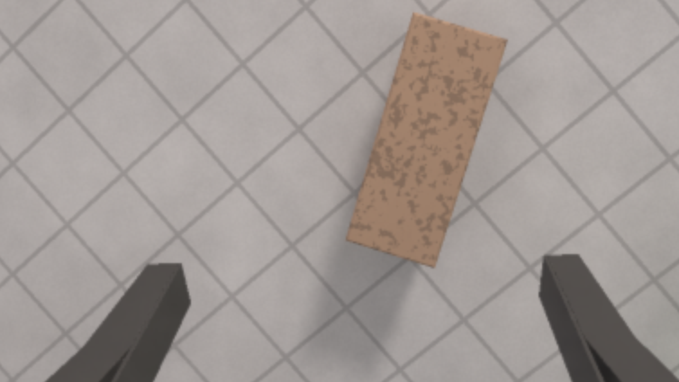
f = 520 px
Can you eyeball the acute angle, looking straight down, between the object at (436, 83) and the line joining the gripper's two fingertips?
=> 72°
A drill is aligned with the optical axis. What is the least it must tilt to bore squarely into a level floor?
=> 14°
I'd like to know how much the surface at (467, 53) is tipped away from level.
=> 0°
